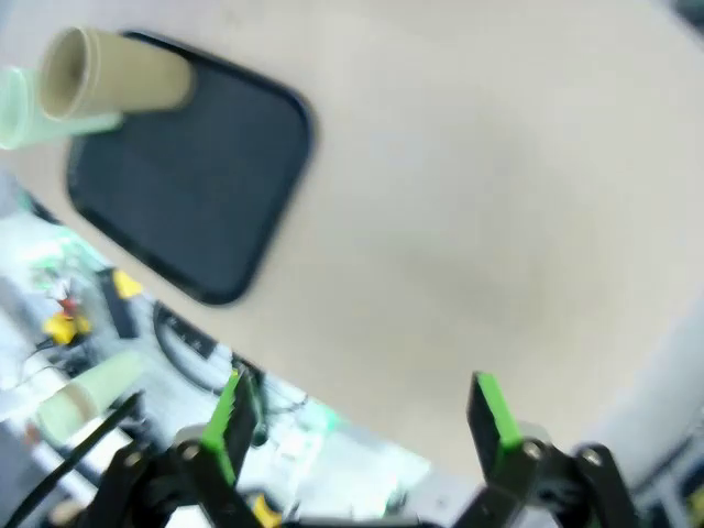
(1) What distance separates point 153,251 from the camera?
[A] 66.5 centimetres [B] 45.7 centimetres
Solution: B
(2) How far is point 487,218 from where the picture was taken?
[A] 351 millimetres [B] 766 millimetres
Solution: A
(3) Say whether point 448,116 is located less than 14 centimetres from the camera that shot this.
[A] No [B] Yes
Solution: A
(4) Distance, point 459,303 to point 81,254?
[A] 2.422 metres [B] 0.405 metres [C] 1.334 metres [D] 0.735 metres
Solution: D
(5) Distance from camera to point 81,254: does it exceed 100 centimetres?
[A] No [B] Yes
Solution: A
